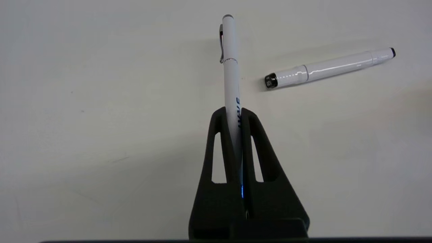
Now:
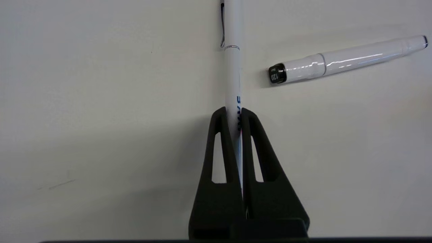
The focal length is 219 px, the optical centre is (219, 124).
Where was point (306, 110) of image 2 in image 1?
[295, 108]
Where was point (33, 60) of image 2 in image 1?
[103, 76]
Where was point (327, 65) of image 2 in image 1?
[309, 74]
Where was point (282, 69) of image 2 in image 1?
[274, 78]
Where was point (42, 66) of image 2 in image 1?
[109, 80]
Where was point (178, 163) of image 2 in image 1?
[198, 146]
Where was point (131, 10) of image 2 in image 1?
[165, 40]
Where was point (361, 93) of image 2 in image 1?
[341, 95]
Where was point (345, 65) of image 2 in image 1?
[324, 73]
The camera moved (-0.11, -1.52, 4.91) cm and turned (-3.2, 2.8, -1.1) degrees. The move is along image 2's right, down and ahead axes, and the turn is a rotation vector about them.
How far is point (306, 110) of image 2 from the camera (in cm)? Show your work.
Same point in image 1: (295, 108)
Lens distortion: small
Corrected for the turn = (295, 108) rotated by (3.2, -2.8, 1.1) degrees = (284, 97)
Shift in x = 284 - 306 = -22 px
Pixels from centre = 284 - 219 = 65 px
Depth = (focal length × move right - pixels from centre × move ahead) / shift = (219 × (-0.11) - 65 × 4.91) / (-22) = (-24.09 - 319.15) / (-22) = -343.24 / (-22) = 15.6 cm
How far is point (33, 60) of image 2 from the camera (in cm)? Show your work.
Same point in image 1: (103, 76)
Lens distortion: small
Corrected for the turn = (103, 76) rotated by (3.2, -2.8, 1.1) degrees = (88, 59)
Shift in x = 88 - 33 = 55 px
Pixels from centre = 88 - 219 = -131 px
Depth = (focal length × move right - pixels from centre × move ahead) / shift = (219 × (-0.11) - (-131) × 4.91) / 55 = (-24.09 - (-643.21)) / 55 = 619.12 / 55 = 11.3 cm
